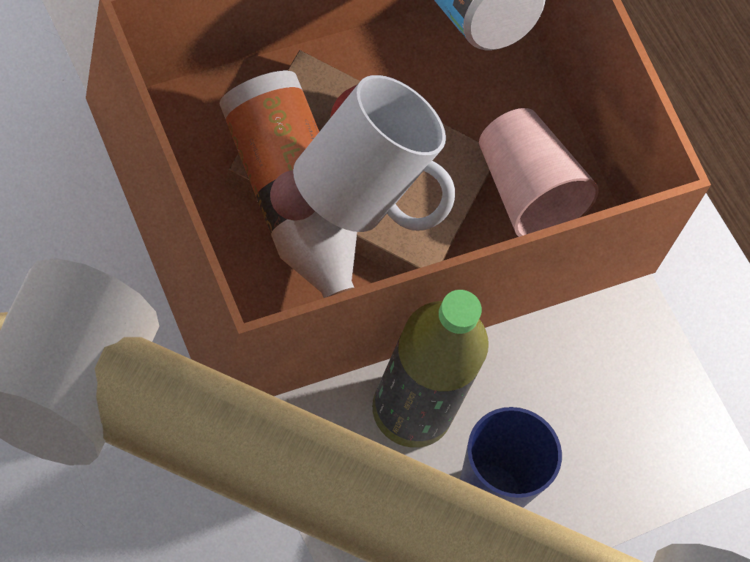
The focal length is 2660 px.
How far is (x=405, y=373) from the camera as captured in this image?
80.22 inches

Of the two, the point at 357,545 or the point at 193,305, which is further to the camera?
the point at 193,305

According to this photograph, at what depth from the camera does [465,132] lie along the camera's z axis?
2.267 meters

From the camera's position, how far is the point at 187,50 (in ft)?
7.223

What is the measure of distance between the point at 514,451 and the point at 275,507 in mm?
515

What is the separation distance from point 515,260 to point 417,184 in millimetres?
165

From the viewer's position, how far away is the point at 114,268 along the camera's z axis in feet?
7.107

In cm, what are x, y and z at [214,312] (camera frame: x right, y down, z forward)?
(-12.2, 2.4, 202.6)

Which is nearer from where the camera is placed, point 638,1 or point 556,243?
point 556,243

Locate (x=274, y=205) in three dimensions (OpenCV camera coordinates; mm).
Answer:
(-79, -60, 2093)

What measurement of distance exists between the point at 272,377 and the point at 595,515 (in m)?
0.286

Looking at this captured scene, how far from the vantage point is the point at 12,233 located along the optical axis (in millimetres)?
2164

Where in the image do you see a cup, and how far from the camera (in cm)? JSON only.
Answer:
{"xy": [512, 455], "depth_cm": 212.4}

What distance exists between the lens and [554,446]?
81.27 inches

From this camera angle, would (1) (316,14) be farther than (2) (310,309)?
Yes

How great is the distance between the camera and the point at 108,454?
2.100 m

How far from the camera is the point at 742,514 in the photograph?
216.8cm

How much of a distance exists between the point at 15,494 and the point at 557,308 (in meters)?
0.476
